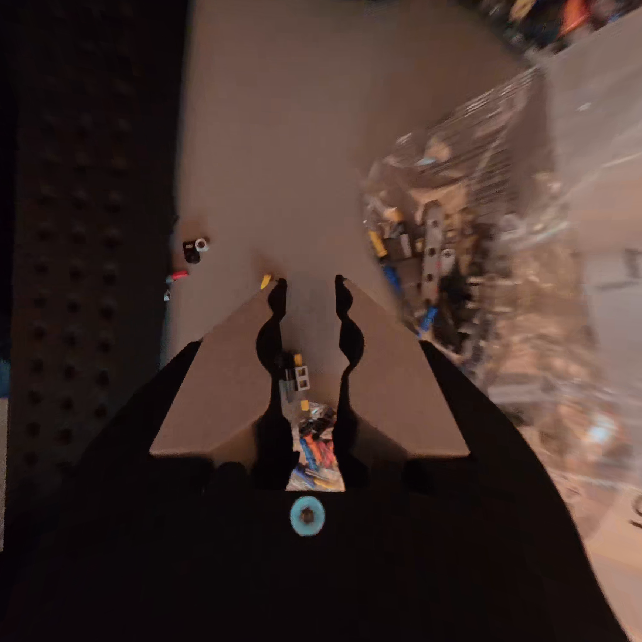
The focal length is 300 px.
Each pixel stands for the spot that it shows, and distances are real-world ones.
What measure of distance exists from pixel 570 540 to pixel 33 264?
0.267 metres

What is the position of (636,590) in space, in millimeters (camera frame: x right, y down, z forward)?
(191, 163, 195)

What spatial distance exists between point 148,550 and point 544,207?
0.192m

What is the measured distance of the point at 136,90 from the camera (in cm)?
16.9

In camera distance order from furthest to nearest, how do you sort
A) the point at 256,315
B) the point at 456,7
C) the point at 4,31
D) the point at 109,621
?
the point at 4,31 > the point at 456,7 > the point at 256,315 > the point at 109,621

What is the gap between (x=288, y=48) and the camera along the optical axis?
0.189 meters

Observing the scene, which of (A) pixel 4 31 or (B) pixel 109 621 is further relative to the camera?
(A) pixel 4 31

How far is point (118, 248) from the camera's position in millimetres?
178

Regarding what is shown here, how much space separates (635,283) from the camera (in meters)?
0.124

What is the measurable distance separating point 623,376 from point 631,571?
167 millimetres

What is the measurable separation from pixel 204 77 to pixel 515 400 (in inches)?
11.64

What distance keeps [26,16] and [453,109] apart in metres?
0.264

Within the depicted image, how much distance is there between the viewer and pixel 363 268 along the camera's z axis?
0.207 meters

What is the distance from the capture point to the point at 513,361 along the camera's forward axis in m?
0.191

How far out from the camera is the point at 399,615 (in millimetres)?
42

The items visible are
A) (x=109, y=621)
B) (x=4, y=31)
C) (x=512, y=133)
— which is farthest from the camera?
(x=4, y=31)

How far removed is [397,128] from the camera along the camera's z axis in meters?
0.196

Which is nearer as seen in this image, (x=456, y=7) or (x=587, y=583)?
(x=587, y=583)

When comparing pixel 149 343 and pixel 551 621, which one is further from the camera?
pixel 149 343

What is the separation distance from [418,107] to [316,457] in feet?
0.822

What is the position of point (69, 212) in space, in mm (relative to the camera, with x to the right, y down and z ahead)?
(-155, -67, 175)

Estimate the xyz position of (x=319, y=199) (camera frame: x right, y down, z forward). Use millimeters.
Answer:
(-1, -84, 201)

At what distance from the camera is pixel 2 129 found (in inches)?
8.96
